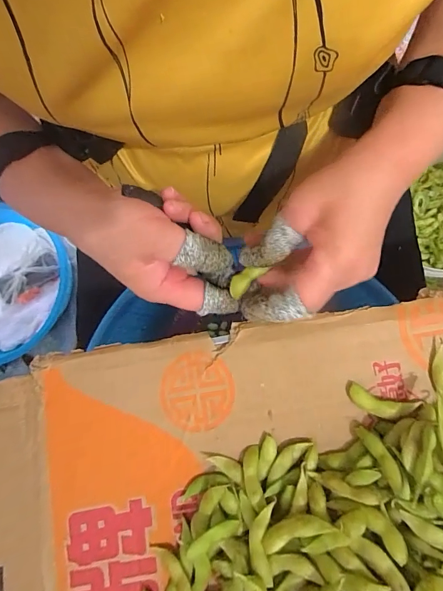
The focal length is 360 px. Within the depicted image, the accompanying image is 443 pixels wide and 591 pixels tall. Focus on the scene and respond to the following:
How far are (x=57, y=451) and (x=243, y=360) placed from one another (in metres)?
0.151

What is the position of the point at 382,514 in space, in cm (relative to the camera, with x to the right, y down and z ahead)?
(9.9, 12.9, 23.9)

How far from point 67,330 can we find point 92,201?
91.3 centimetres

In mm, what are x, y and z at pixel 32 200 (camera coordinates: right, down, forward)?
(-136, -70, 260)

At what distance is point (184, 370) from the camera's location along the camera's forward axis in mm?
289

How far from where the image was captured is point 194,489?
0.922 feet

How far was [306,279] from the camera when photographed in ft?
0.727

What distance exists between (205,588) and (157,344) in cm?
16.0

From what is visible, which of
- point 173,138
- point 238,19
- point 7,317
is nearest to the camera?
point 238,19

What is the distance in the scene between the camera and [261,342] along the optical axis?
28.4 cm

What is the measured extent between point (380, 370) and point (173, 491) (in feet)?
0.566

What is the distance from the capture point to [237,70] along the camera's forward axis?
187 millimetres

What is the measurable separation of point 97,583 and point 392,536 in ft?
0.660

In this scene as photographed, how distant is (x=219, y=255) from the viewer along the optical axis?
25.4cm

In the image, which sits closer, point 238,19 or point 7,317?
point 238,19

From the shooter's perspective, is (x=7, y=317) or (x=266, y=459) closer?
(x=266, y=459)

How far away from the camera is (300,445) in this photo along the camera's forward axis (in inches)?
10.77

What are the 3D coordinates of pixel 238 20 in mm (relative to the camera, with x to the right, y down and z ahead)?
(8, -139, 162)

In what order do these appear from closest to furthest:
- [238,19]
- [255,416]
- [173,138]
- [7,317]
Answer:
[238,19], [173,138], [255,416], [7,317]

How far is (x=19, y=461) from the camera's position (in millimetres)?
299

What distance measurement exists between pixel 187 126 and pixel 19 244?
0.973m

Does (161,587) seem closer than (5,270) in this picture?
Yes

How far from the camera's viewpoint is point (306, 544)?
0.245 meters
